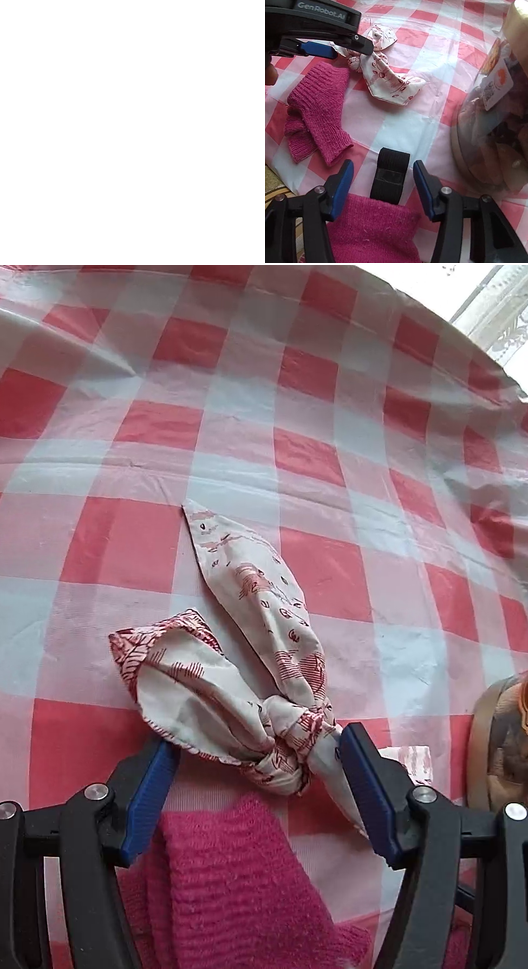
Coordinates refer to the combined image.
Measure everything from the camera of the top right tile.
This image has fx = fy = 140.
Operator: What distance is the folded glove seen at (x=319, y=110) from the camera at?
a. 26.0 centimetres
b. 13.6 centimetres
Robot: b
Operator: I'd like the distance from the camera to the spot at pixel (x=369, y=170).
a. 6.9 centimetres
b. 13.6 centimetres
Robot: b
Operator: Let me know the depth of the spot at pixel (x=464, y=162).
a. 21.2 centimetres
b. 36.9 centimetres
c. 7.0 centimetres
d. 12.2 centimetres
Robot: d
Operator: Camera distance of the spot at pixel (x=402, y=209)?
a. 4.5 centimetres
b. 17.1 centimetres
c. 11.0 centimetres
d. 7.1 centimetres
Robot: c
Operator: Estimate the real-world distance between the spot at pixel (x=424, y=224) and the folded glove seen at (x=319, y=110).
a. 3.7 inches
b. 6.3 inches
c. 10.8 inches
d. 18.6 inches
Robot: b
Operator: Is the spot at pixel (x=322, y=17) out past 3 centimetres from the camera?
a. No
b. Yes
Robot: b
